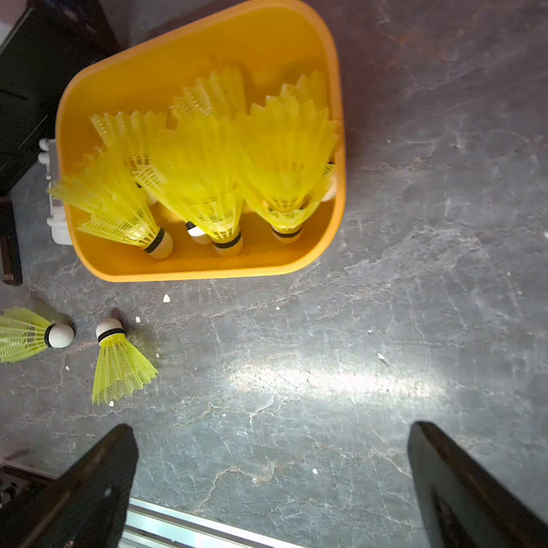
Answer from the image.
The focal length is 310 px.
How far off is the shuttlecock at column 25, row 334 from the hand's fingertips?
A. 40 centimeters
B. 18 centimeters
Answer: A
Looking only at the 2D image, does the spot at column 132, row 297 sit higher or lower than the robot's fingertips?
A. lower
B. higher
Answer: B
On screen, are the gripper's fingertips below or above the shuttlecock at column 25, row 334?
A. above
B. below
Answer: B
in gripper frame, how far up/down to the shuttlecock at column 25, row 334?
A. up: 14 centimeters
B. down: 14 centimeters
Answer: B
